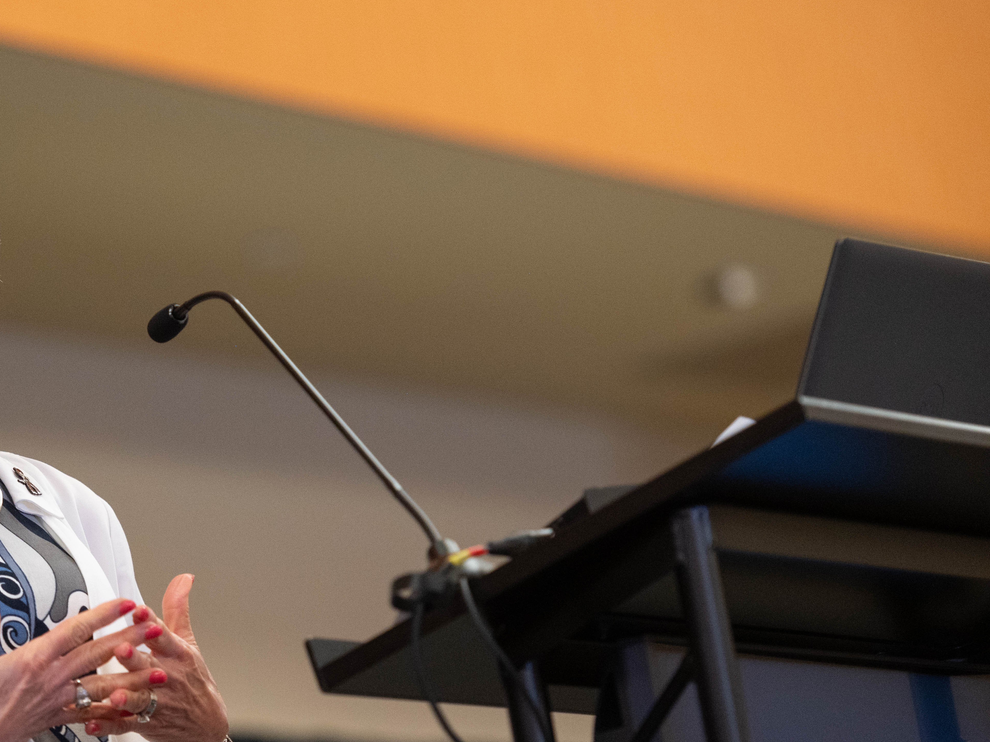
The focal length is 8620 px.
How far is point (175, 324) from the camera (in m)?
6.141
